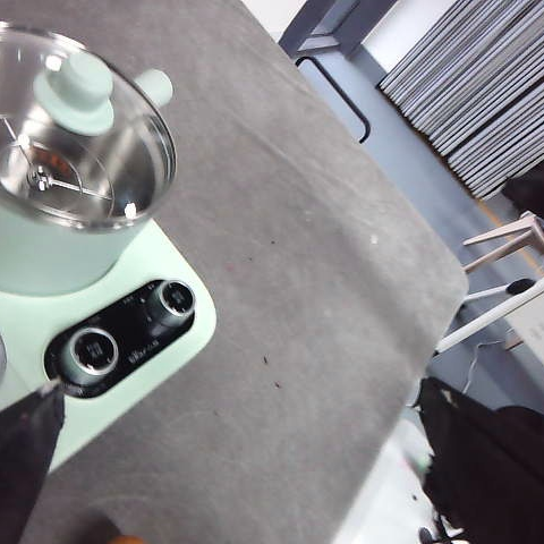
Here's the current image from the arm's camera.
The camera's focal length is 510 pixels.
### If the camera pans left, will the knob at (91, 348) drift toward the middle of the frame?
yes

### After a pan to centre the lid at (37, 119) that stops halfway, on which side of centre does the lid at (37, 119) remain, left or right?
left

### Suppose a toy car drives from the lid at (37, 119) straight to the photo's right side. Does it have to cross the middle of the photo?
yes

